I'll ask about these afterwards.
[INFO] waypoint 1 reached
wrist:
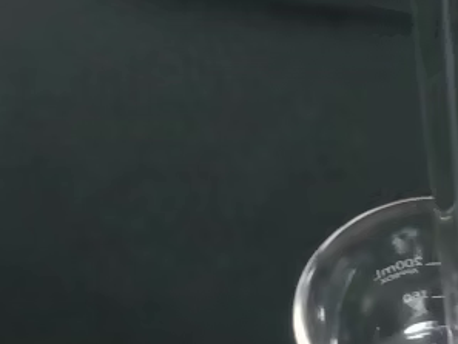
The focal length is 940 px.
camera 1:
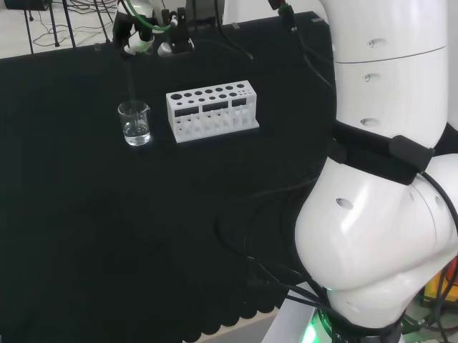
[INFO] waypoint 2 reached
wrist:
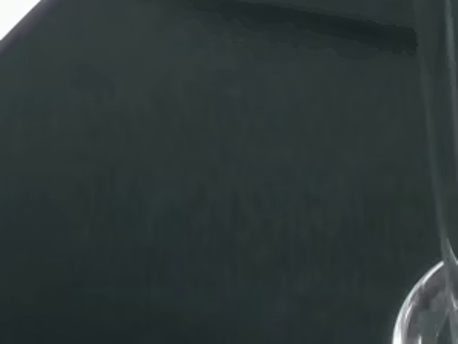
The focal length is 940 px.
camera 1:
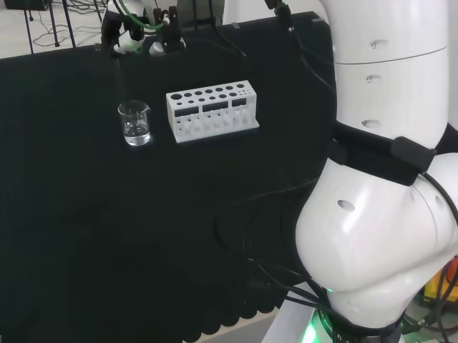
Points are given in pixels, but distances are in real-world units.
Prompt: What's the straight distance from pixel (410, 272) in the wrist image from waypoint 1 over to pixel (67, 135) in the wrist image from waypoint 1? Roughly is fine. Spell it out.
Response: twenty-three centimetres

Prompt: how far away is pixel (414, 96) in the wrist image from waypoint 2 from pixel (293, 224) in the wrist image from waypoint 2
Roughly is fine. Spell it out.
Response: nine centimetres

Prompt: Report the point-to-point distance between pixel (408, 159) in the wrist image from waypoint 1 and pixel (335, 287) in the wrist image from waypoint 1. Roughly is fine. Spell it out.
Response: fifteen centimetres

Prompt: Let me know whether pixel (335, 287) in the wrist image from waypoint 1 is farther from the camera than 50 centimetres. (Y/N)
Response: N

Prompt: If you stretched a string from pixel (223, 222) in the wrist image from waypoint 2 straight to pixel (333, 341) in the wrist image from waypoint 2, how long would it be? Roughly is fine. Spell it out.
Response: eight centimetres

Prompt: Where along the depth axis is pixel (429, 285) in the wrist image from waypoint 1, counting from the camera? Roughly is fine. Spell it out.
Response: twenty-eight centimetres

